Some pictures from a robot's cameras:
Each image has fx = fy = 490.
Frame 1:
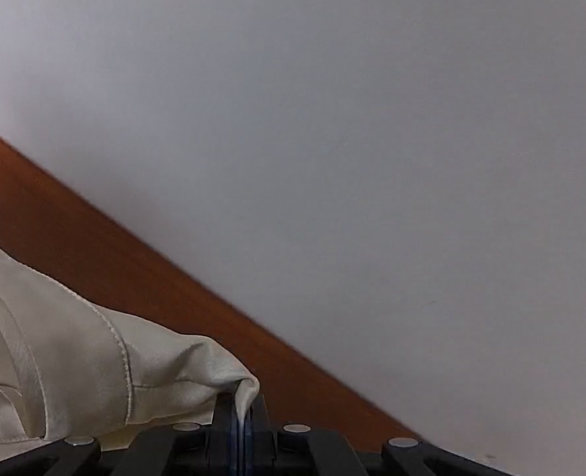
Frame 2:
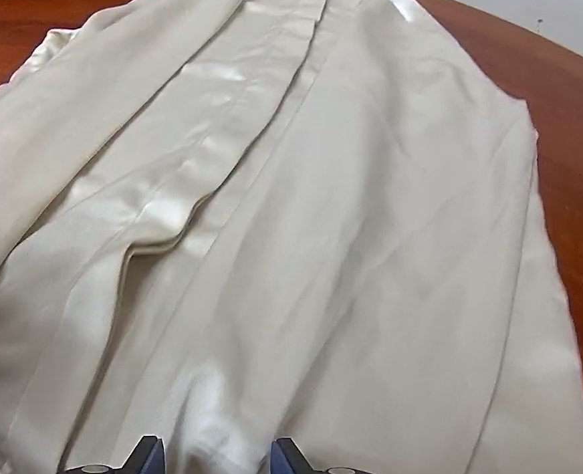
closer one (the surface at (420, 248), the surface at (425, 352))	the surface at (425, 352)
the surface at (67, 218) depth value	24.9 cm
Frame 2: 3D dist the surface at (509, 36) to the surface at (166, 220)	53.9 cm
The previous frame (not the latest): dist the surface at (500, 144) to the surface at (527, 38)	6.5 cm
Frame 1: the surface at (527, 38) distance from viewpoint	22.2 cm
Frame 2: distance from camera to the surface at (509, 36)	57.3 cm
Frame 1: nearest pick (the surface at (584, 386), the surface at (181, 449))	the surface at (181, 449)
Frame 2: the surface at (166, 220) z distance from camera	26.1 cm
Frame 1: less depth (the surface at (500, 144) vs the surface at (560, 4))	the surface at (560, 4)
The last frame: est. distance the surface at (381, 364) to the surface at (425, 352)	2.5 cm
